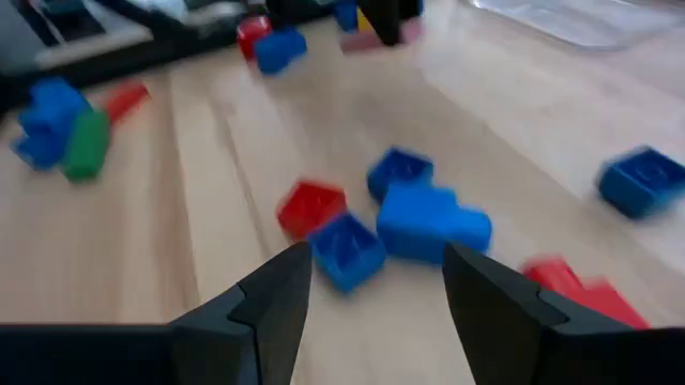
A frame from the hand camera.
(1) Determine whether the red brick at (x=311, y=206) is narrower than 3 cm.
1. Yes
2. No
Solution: 2
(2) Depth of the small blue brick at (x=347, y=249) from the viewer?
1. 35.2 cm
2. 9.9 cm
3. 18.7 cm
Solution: 3
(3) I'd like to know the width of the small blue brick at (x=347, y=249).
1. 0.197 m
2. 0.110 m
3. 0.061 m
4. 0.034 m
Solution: 4
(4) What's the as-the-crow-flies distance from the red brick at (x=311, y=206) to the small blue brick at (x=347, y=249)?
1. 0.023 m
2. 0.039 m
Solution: 2
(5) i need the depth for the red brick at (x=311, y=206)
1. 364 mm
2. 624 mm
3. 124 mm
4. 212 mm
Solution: 4
